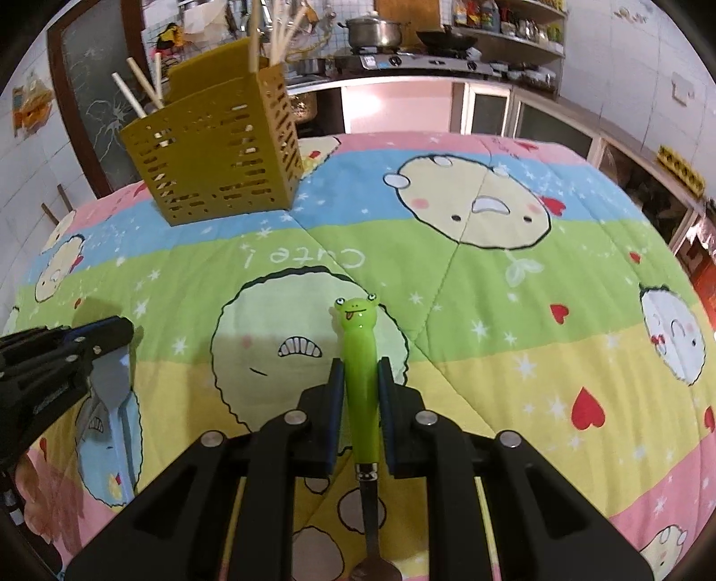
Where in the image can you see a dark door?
(90, 90)

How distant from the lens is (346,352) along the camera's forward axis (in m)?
0.120

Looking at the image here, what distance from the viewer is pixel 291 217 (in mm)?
225

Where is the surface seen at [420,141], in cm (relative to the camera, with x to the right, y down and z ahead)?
(7.3, -18.2, 28.9)

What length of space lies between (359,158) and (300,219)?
0.110 meters

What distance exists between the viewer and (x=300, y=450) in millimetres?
66

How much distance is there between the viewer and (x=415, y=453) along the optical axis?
6.6cm

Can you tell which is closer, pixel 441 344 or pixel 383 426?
pixel 383 426

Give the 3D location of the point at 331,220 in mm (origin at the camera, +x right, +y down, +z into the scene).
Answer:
(-22, -59, 216)

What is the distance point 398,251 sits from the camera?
0.187 m

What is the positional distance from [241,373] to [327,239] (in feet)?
0.370

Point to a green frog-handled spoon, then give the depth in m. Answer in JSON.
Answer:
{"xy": [360, 357], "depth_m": 0.117}

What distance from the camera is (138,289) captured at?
7.44 inches

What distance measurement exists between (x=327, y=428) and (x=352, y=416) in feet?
0.122

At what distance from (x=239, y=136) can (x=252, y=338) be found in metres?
0.157

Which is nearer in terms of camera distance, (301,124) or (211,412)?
(211,412)

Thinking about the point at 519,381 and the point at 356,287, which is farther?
the point at 356,287

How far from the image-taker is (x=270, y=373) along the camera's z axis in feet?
0.457

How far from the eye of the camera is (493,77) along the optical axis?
0.995 metres

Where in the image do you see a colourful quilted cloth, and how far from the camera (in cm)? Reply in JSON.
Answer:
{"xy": [492, 291], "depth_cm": 15.9}
